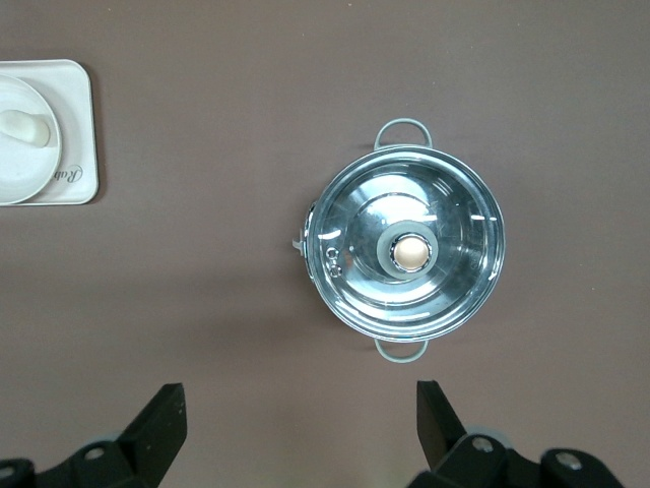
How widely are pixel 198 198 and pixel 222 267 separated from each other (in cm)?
11.6

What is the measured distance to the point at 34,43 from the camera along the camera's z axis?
0.605m

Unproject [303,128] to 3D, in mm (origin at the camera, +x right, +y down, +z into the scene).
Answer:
(-37, -178, 599)

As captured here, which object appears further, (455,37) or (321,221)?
(455,37)

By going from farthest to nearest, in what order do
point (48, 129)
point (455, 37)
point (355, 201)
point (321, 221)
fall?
point (48, 129)
point (455, 37)
point (355, 201)
point (321, 221)

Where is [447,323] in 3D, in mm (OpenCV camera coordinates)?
(149, 97, 487)

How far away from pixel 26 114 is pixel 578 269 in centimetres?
89.5

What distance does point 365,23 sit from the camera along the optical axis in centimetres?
57.8

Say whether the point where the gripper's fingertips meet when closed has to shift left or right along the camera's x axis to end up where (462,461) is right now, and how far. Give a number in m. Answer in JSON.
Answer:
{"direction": "right", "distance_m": 0.045}

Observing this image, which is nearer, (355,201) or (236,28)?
(355,201)

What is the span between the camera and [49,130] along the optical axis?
617mm

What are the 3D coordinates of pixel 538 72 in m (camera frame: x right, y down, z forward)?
(0.310, -0.254, 0.572)

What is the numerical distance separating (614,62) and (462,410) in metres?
0.573

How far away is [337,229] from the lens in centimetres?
50.5

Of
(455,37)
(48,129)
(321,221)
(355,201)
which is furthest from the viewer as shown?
(48,129)

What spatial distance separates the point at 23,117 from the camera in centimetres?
61.1

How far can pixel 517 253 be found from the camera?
0.603 m

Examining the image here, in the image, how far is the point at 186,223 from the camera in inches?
24.58

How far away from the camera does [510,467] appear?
98mm

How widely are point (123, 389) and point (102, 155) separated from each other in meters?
0.391

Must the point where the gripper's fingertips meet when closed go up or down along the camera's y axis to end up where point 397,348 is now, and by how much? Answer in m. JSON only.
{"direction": "down", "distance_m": 0.105}

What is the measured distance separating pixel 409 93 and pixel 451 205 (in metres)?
0.195

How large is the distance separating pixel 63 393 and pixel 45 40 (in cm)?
57.6

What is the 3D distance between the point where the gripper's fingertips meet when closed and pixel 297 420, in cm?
54.2

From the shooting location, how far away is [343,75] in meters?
0.588

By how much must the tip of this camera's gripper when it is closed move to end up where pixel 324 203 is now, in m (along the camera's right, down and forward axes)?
(0.007, -0.111, 0.317)
